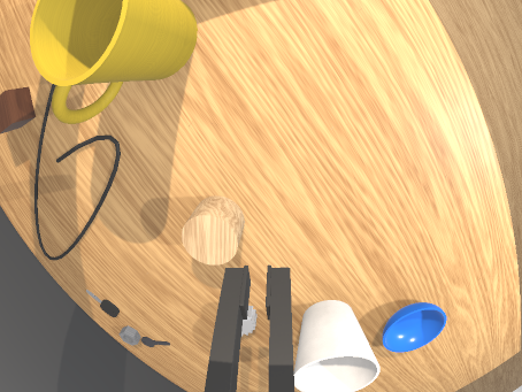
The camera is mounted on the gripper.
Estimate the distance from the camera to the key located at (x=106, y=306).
The key located at (x=106, y=306) appears at a camera distance of 319 mm.
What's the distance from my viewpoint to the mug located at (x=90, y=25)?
The mug located at (x=90, y=25) appears at a camera distance of 147 mm.
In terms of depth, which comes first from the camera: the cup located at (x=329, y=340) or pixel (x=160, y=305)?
Of the cup located at (x=329, y=340) and pixel (x=160, y=305), the one in front from the camera's view is the cup located at (x=329, y=340).
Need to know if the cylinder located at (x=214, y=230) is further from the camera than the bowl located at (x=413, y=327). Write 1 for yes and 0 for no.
0
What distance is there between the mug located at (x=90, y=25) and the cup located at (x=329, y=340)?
The actual distance between the mug located at (x=90, y=25) and the cup located at (x=329, y=340) is close to 314 mm.
